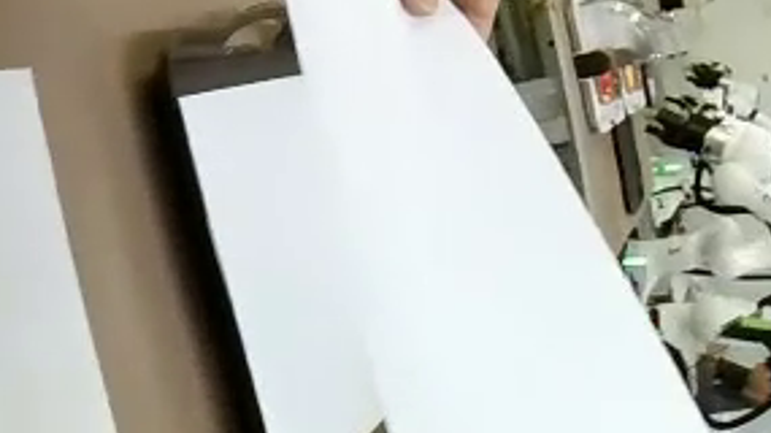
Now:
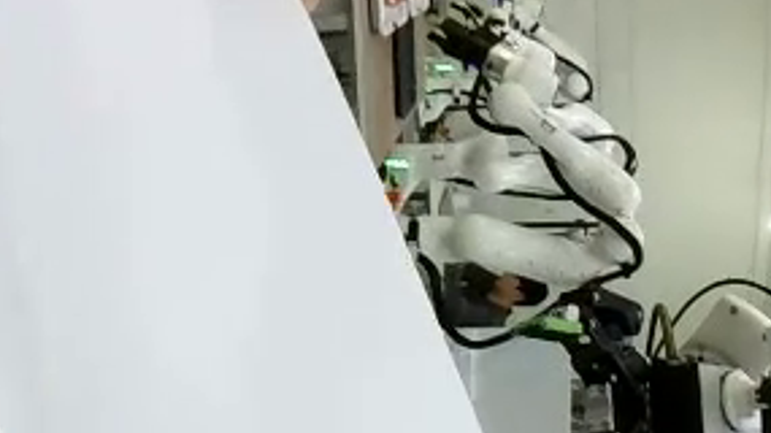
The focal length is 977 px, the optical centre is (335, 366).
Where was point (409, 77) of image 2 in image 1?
[635, 172]
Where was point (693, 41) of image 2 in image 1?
out of view
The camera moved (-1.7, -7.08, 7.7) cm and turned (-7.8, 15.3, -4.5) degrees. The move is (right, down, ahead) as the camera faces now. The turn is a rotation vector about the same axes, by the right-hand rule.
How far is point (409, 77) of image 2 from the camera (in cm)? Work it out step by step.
In image 1: (635, 172)
Lens distortion: too large to triangulate
Depth by eye ≈ 251.4 cm
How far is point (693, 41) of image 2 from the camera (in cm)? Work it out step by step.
In image 1: out of view, so can't triangulate
Depth by eye ≈ 478.9 cm
